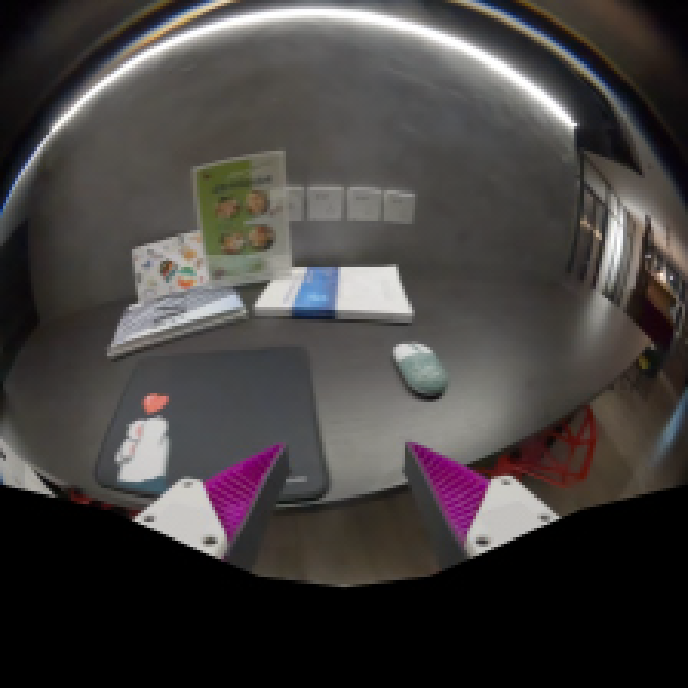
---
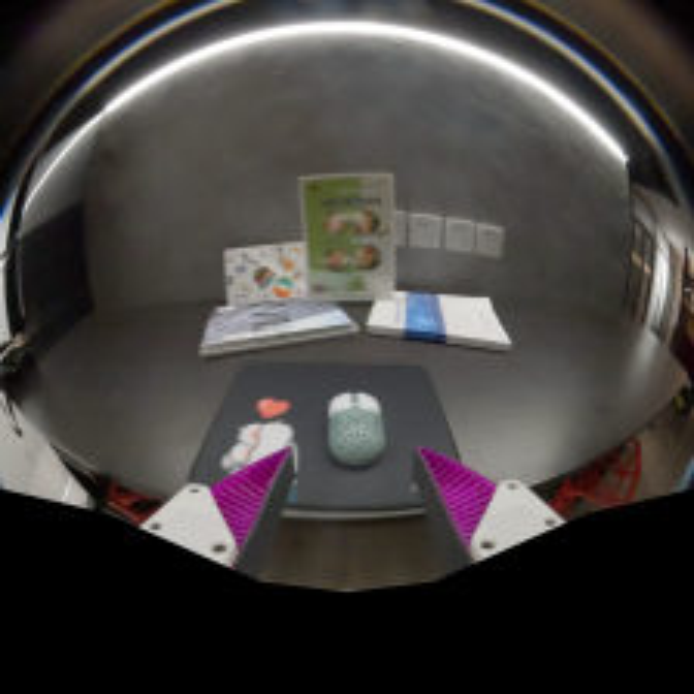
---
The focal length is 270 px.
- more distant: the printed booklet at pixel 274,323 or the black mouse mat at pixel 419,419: The printed booklet
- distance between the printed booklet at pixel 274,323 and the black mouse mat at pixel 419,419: 33.2 centimeters
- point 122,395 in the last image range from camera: 31.2 centimeters
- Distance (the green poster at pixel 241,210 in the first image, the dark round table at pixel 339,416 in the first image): 47.1 centimeters
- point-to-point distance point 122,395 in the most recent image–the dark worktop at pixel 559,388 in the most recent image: 72.5 centimeters
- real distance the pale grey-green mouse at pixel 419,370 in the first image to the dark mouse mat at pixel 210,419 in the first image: 27.2 centimeters
